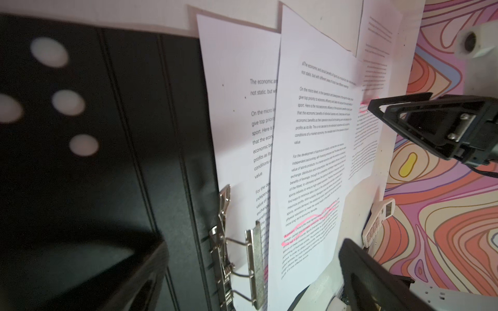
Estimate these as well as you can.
1. How far is the metal clip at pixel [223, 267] laterally from where the fingertips are in mm? Number only. Positive means right.
-17
2. Tell me the along-axis distance from the gripper's tips to the metal clip. Report lengths in mm. Number only.
14
3. From the camera's perspective on the wrist, up or down to point at the metal clip?
down
